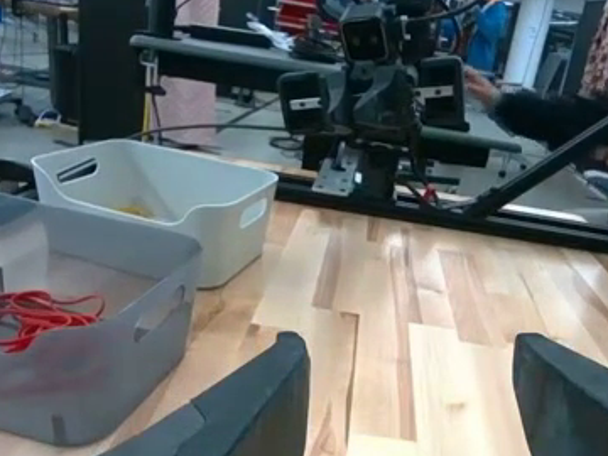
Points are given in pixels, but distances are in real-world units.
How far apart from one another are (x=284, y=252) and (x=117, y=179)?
0.20 metres

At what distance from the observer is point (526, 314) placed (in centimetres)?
51.6

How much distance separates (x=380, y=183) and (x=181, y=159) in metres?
0.27

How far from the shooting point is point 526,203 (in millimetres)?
802

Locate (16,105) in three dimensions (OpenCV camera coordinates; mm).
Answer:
(-2245, -955, 4619)

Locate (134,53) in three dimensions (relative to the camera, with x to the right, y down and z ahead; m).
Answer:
(-0.331, -0.344, 1.144)

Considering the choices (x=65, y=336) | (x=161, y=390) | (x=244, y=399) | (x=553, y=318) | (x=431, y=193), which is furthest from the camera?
(x=431, y=193)

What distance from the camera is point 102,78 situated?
330.9 centimetres

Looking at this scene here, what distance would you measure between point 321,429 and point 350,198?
444mm

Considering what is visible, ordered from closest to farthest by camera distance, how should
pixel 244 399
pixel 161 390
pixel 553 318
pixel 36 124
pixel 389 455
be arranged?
pixel 244 399
pixel 389 455
pixel 161 390
pixel 553 318
pixel 36 124

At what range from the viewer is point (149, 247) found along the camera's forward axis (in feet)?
1.31

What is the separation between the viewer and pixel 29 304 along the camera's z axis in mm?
423

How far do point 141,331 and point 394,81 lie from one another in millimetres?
330

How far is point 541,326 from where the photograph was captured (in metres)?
0.50

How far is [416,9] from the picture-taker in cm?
58.1

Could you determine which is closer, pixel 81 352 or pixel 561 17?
pixel 81 352

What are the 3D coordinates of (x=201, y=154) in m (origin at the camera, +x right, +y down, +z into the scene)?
(-0.106, -0.077, 0.602)

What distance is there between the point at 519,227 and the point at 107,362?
0.59 meters

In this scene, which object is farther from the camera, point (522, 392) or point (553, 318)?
point (553, 318)

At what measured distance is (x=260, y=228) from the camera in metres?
0.55

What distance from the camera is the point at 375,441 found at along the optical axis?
0.33 metres

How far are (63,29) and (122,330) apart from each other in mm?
5068

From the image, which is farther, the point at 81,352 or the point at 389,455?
the point at 389,455
